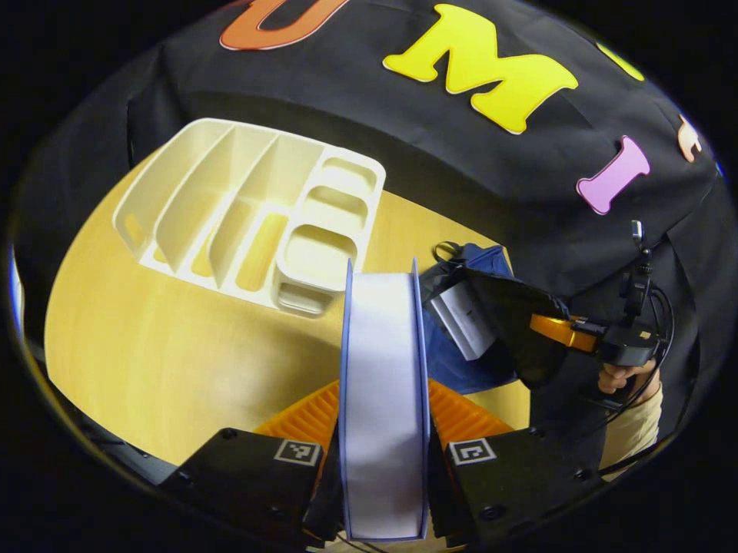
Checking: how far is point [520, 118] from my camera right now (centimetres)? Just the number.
33.4
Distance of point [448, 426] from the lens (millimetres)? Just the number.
80
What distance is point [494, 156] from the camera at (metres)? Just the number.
0.431
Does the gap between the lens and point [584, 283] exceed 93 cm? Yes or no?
No.
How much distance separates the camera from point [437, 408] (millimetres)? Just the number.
95
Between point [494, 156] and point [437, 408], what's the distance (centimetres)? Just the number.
56.4
